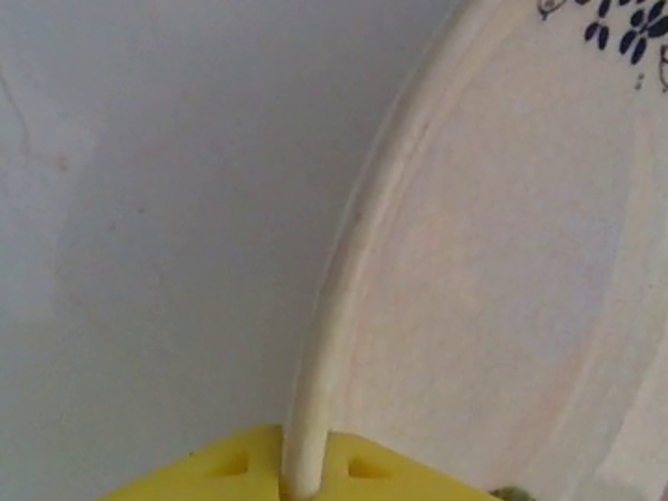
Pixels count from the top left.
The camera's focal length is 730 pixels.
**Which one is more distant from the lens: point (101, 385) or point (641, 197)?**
Point (641, 197).

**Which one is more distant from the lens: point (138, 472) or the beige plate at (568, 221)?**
The beige plate at (568, 221).

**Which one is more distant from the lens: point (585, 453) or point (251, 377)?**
Point (585, 453).

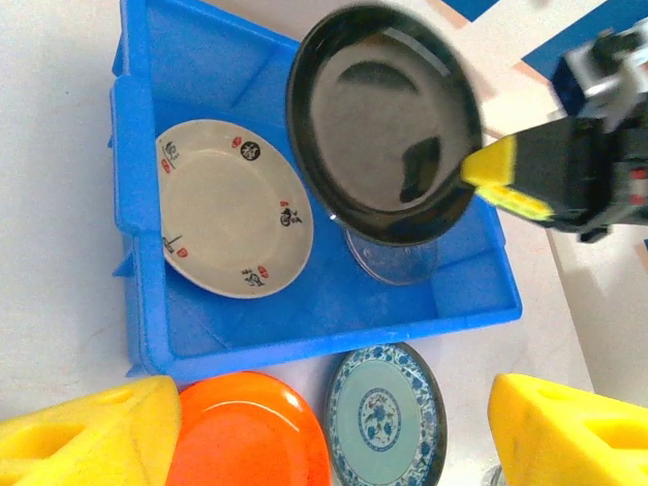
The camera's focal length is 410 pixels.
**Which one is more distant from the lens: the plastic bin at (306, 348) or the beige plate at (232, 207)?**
The beige plate.

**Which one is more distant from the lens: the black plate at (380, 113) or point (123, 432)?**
The black plate at (380, 113).

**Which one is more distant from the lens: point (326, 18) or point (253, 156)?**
Point (253, 156).

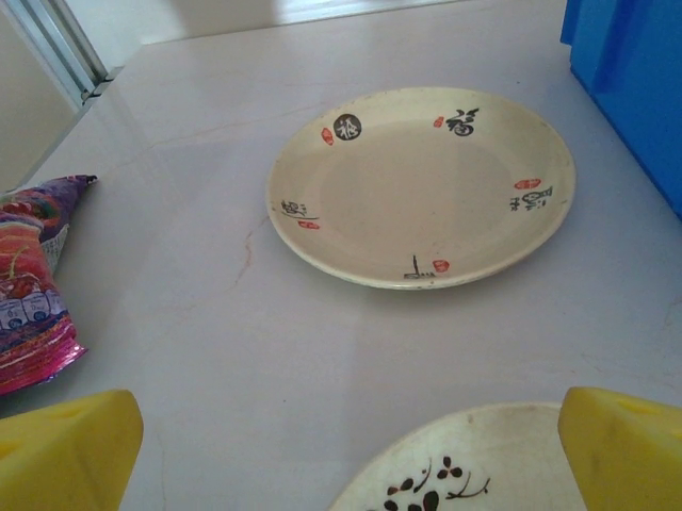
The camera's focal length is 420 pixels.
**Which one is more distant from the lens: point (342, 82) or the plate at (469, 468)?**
Point (342, 82).

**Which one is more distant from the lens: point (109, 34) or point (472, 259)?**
Point (109, 34).

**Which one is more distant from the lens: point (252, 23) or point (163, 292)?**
Point (252, 23).

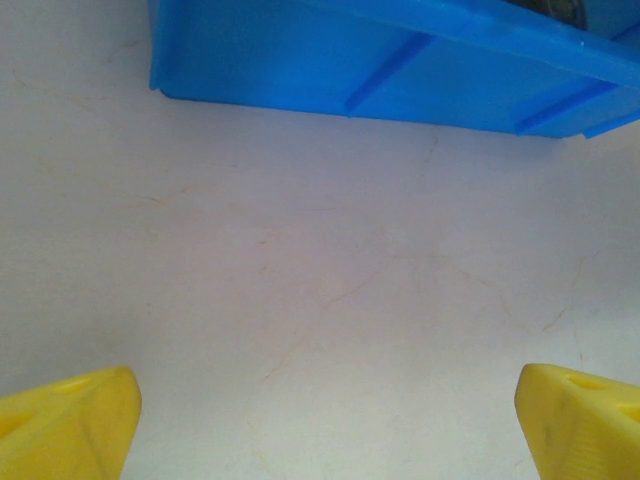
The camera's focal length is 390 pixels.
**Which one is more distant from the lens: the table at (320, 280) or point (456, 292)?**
Point (456, 292).

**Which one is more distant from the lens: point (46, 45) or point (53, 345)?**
Point (46, 45).

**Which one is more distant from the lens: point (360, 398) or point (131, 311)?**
Point (360, 398).

